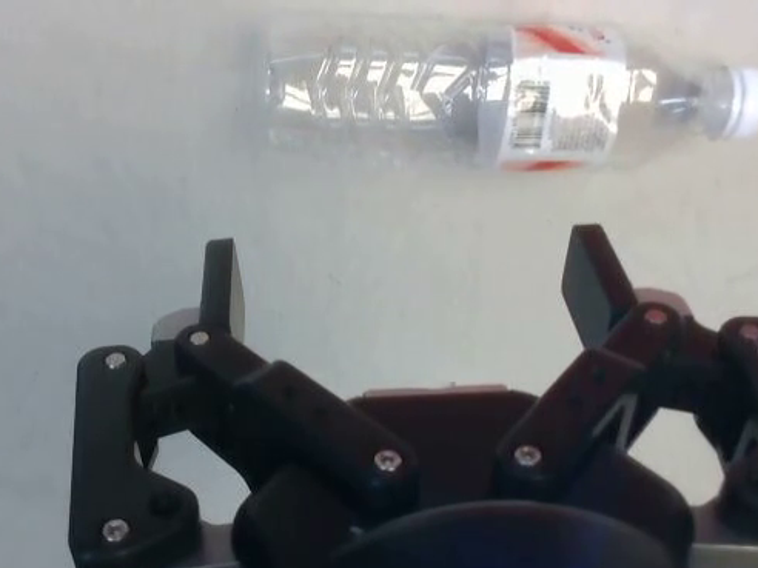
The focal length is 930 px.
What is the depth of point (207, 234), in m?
0.52
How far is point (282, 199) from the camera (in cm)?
50.3
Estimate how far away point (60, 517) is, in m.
0.66
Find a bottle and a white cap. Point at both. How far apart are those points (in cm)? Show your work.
Bottle: pixel (533, 96), depth ≈ 40.1 cm
White cap: pixel (752, 88), depth ≈ 41.7 cm
Difference in the image plane ≈ 10.1 cm
Depth difference = 41.7 - 40.1 = 1.6 cm
Distance = sqrt(difference in the image plane^2 + depth difference^2) = sqrt(10.1^2 + 1.6^2) = 10.2 cm
